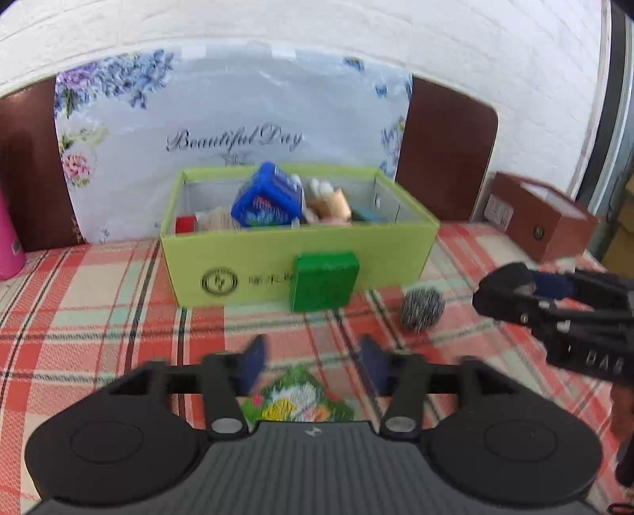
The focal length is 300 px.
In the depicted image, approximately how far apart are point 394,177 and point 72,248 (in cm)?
50.8

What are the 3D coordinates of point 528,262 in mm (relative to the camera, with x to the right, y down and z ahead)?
(393, -11, 433)

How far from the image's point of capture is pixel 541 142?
0.496m

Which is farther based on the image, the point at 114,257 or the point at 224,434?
the point at 114,257

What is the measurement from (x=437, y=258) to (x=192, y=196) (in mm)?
353

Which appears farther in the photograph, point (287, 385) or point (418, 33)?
point (418, 33)

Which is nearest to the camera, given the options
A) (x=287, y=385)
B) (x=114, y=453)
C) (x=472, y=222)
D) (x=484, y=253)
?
(x=114, y=453)

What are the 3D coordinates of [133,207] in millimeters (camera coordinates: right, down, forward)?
(-244, -83, 343)

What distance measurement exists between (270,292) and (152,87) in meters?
0.279

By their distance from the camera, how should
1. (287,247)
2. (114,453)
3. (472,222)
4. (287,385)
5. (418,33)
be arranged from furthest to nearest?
(472,222)
(418,33)
(287,247)
(287,385)
(114,453)

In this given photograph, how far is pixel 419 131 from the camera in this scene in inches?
15.57

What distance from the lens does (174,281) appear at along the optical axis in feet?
0.826

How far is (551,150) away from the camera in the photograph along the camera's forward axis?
0.520 metres

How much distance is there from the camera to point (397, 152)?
40.8 centimetres

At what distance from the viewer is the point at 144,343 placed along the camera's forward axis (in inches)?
9.30

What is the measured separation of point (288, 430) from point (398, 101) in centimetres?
42.5

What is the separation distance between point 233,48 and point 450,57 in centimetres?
33.4

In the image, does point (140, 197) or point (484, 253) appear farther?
point (484, 253)

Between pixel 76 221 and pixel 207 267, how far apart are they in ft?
0.877

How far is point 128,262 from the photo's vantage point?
0.319 m

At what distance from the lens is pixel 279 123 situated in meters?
0.339

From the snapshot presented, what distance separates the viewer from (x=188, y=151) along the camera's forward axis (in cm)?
32.4

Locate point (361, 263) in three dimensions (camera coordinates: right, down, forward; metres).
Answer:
(0.049, -0.005, 0.297)
